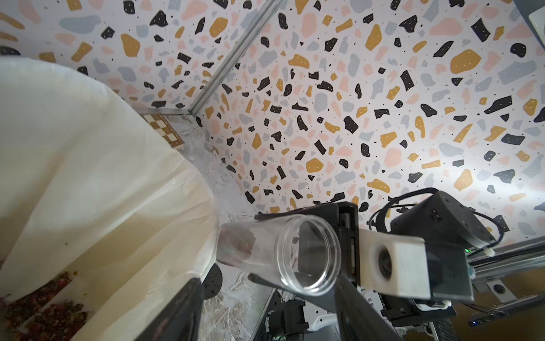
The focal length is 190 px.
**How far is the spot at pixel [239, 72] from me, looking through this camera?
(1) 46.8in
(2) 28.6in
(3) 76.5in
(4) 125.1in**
2

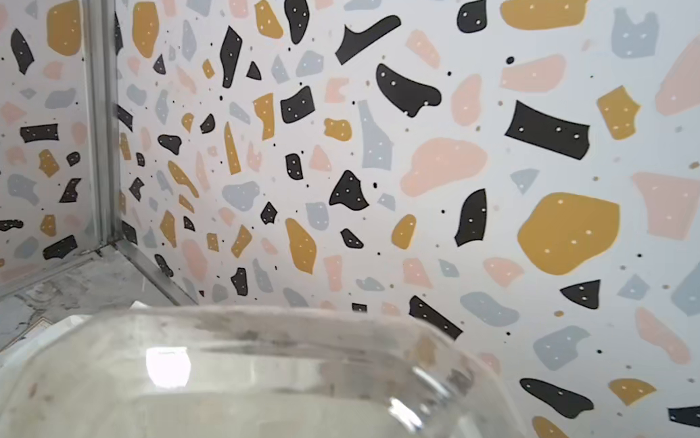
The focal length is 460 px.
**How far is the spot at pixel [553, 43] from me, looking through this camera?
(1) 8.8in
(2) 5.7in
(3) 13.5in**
3

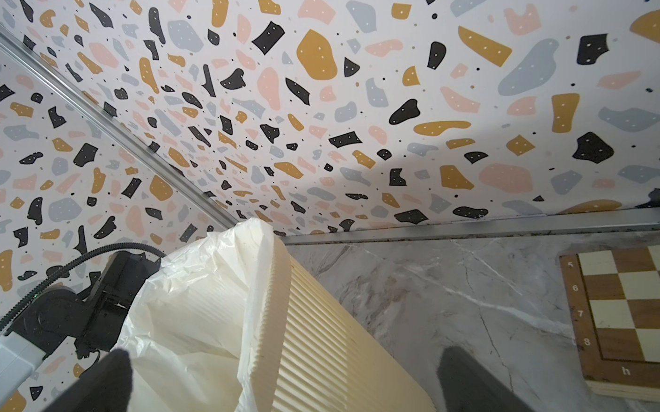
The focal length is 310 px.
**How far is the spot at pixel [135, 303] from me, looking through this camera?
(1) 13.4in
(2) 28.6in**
1

